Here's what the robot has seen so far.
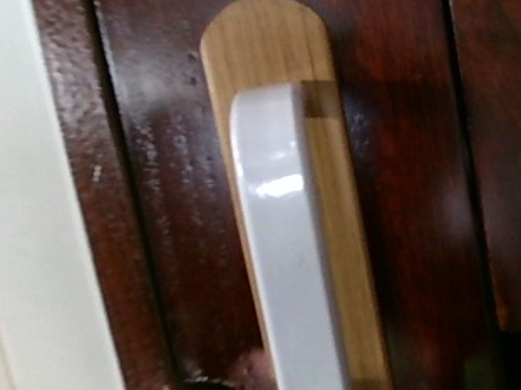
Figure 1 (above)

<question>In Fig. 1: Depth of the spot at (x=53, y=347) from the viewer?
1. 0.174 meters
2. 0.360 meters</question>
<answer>1. 0.174 meters</answer>
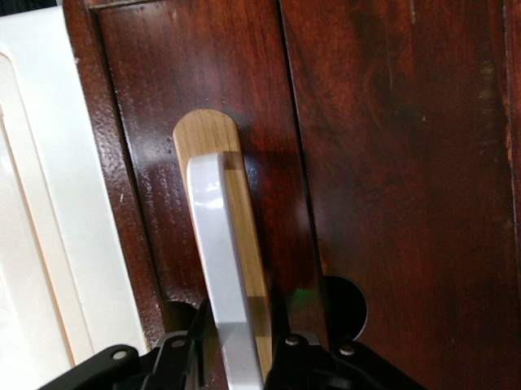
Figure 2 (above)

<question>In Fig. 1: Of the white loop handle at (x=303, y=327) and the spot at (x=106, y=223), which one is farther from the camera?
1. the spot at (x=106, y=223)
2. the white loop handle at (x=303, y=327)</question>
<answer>1. the spot at (x=106, y=223)</answer>
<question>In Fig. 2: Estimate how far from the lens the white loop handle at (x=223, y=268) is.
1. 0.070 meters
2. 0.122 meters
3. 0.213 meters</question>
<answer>2. 0.122 meters</answer>
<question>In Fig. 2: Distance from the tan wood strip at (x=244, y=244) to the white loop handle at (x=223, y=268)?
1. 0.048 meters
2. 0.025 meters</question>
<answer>2. 0.025 meters</answer>
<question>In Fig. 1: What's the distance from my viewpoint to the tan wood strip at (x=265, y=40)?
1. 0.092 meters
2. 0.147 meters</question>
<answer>2. 0.147 meters</answer>
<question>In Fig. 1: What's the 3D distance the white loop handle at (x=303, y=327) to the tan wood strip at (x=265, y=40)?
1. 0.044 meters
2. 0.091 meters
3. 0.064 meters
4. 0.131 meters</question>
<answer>3. 0.064 meters</answer>
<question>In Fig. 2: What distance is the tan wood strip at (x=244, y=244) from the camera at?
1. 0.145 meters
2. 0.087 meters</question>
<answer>1. 0.145 meters</answer>
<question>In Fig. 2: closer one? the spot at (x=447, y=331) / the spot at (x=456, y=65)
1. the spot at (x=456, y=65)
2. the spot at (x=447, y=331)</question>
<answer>1. the spot at (x=456, y=65)</answer>
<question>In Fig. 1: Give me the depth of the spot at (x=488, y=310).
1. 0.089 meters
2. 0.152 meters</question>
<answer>2. 0.152 meters</answer>
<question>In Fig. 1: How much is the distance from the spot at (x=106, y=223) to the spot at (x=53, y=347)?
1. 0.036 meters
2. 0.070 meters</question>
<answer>1. 0.036 meters</answer>
